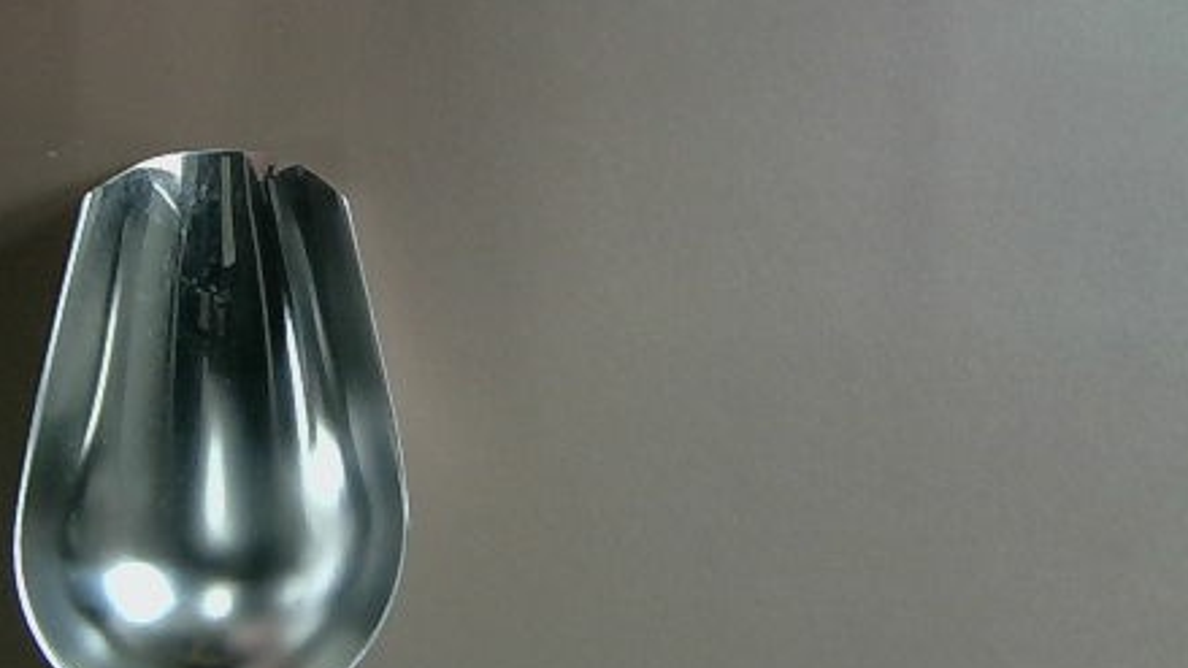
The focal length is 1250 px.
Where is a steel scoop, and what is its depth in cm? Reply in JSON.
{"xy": [212, 507], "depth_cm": 32.5}
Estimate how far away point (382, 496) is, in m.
0.325
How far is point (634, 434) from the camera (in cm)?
36.5
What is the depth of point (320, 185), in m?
0.339
